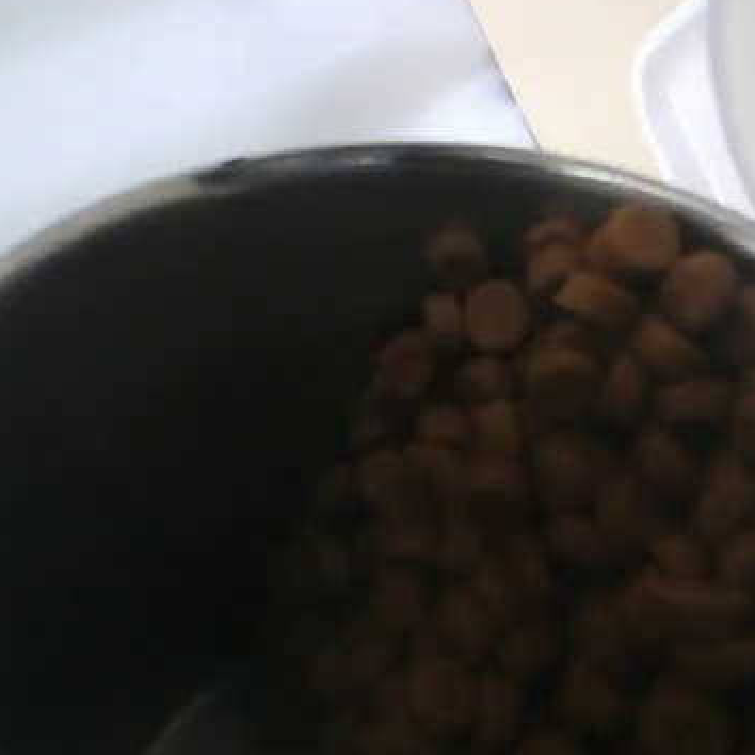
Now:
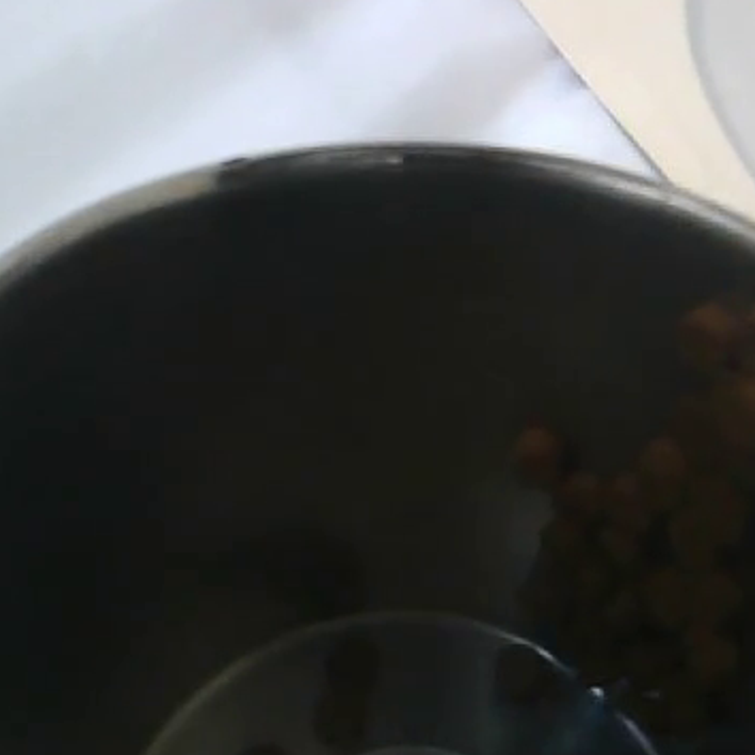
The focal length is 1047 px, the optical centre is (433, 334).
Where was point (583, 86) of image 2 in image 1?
[512, 100]
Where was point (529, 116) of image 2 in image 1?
[457, 119]
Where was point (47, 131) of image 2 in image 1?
out of view
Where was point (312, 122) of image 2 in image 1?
[234, 71]
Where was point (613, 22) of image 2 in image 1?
[557, 43]
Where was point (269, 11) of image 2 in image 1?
out of view
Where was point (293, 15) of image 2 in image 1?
out of view
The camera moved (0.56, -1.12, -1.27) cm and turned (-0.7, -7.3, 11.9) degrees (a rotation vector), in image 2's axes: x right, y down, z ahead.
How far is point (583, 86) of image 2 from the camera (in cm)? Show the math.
Same point in image 1: (512, 100)
Lens distortion: small
Without the rotation = (512, 100) rotated by (0.7, 7.3, -11.9) degrees = (595, 58)
Parallax in y = 58 - 86 = -28 px
Pixels from centre = 58 - 334 = -276 px
Depth = (focal length · move down - pixels from centre · move ahead) / parallax = (1047 · (-1.12) - (-276) · (-1.27)) / (-28) = (-1172.64 - 350.52) / (-28) = -1523.16 / (-28) = 54.4 cm
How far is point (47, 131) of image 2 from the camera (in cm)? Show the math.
Same point in image 1: out of view, so can't triangulate
Estimated depth ≈ 52.4 cm
